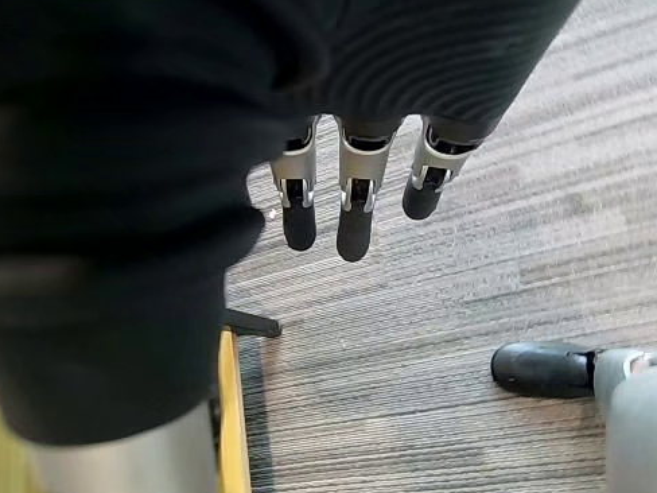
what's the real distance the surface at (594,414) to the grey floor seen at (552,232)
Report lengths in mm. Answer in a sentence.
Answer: Going straight from the surface at (594,414) to the grey floor seen at (552,232) covers 223 mm.
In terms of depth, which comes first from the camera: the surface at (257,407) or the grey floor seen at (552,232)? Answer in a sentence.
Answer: Of the surface at (257,407) and the grey floor seen at (552,232), the lower depth value goes to the grey floor seen at (552,232).
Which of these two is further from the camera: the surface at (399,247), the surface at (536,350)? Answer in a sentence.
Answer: Between the surface at (399,247) and the surface at (536,350), the greater distance from the camera belongs to the surface at (399,247).
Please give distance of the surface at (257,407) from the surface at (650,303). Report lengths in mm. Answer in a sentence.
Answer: In the real scene, the surface at (257,407) and the surface at (650,303) are separated by 540 mm, point to point.
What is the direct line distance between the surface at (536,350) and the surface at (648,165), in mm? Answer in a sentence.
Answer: Taking depth into account, the surface at (536,350) and the surface at (648,165) are 270 mm apart.
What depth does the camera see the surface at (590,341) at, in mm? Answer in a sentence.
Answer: The camera is separated from the surface at (590,341) by 486 mm.
